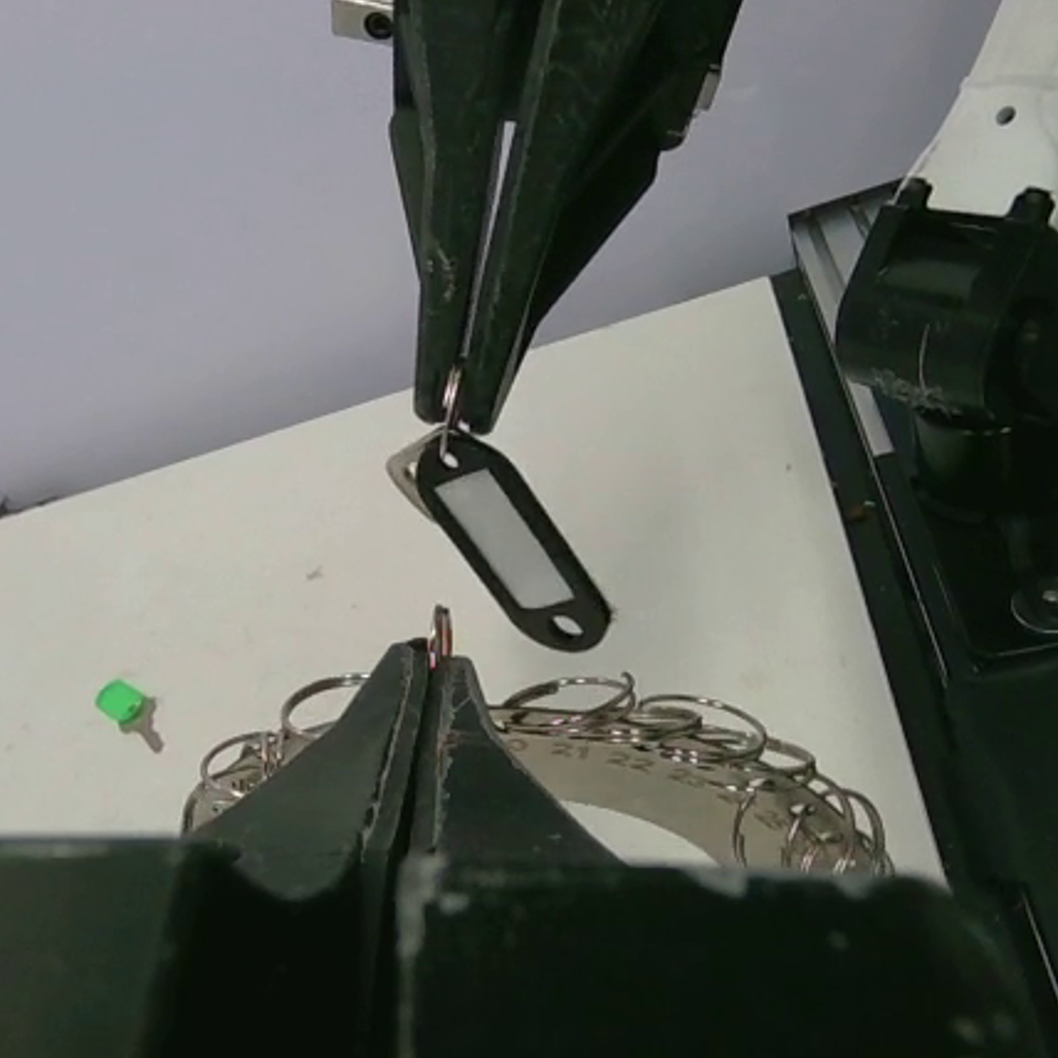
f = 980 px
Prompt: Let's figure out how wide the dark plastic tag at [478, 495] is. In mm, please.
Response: 16 mm

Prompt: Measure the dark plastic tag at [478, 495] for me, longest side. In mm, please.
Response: 48 mm

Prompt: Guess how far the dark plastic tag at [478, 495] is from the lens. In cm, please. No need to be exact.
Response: 17 cm

